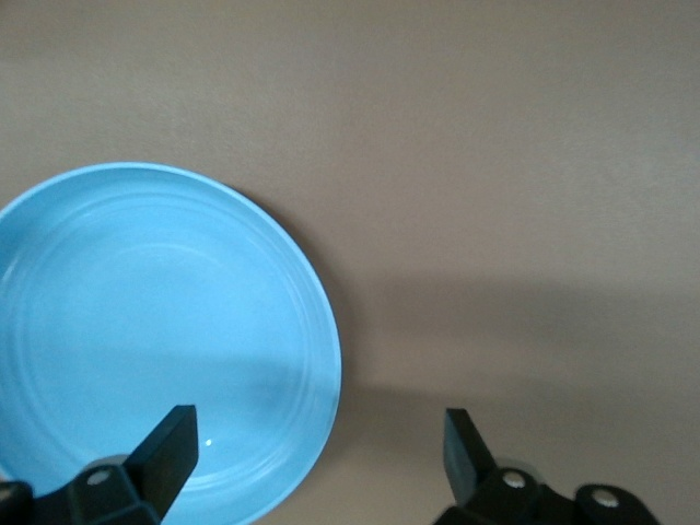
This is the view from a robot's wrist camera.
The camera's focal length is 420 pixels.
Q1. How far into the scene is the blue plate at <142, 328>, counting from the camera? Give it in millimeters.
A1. Looks like 229 mm.

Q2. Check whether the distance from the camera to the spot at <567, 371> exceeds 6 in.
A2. yep

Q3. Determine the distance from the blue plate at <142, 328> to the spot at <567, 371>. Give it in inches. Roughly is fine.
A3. About 9 in, straight-line.

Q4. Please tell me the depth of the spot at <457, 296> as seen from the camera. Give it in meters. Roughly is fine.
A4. About 0.22 m.

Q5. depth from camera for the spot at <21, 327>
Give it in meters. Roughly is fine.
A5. Looks like 0.23 m.

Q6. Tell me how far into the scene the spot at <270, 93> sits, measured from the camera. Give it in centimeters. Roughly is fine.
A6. Somewhere near 22 cm.

